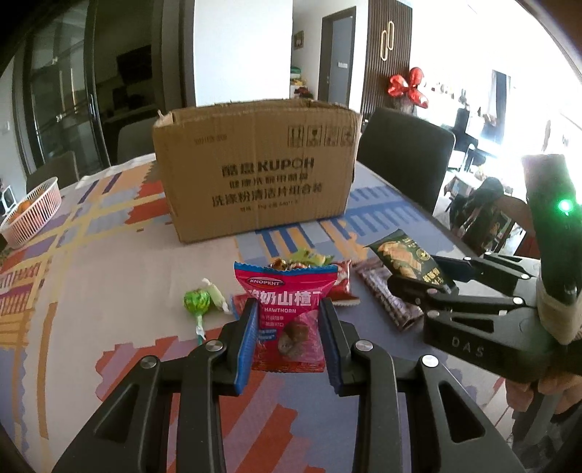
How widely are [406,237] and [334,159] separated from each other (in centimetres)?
12.4

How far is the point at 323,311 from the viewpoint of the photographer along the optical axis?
99 millimetres

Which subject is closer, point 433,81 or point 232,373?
point 232,373

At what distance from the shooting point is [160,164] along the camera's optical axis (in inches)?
7.32

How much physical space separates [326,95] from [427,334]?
3.807 m

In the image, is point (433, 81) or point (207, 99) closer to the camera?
point (207, 99)

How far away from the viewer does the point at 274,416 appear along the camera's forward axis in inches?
5.21

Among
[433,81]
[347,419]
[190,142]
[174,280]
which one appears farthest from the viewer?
[433,81]

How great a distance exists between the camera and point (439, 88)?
6.377ft

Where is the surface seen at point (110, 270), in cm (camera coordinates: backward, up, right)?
(-22.6, -3.1, -23.5)

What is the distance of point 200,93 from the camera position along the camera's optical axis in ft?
3.403

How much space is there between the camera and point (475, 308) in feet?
0.304

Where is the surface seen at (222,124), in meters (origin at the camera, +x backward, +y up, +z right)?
(-0.182, 0.116, -0.062)

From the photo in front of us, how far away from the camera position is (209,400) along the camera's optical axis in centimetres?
4.9

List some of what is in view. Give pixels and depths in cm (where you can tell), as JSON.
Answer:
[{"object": "patterned tablecloth", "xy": [109, 273], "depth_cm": 22.3}, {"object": "purple packet", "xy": [386, 298]}, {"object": "pink hawthorn snack packet", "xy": [287, 295], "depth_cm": 11.4}, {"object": "green lollipop", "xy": [196, 302], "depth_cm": 18.3}, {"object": "cardboard box", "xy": [255, 167], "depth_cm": 22.4}, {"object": "pink basket", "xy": [31, 210]}]

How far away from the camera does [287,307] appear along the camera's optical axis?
11.1 centimetres

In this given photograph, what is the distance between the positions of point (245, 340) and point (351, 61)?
3.001 metres

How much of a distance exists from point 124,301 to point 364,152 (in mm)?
888
